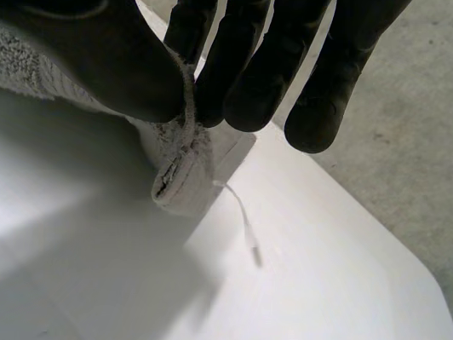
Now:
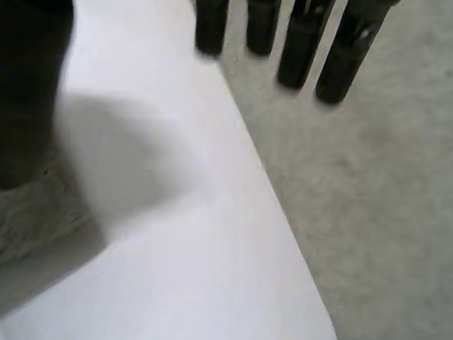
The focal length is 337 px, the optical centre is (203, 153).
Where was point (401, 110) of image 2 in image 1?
[405, 81]
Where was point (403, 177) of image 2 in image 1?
[428, 130]
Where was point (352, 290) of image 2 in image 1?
[426, 229]
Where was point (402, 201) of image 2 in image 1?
[435, 148]
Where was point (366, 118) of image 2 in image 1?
[381, 97]
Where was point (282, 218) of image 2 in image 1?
[347, 196]
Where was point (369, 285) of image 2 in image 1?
[437, 220]
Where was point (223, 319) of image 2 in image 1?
[350, 281]
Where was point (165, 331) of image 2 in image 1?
[327, 297]
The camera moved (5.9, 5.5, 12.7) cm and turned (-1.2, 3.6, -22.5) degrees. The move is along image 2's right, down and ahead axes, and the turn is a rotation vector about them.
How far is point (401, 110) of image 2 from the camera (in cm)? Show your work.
Match in image 1: (405, 81)
Lens distortion: small
Without the rotation = (405, 81) rotated by (1.2, -3.6, 22.5) degrees = (391, 153)
Shift in y = 153 - 110 = 43 px
Pixels from centre = 153 - 153 = 0 px
Depth = (focal length × move down - pixels from centre × move ahead) / shift = (337 × 5.5 - 0 × 12.7) / 43 = (1853.5 - 0) / 43 = 1853.5 / 43 = 43.1 cm
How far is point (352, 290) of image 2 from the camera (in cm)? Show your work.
Match in image 1: (426, 229)
Lens distortion: small
Without the rotation = (426, 229) rotated by (1.2, -3.6, 22.5) degrees = (354, 291)
Shift in x = 354 - 352 = 2 px, too small to triangulate
Depth by eye ≈ 47.2 cm
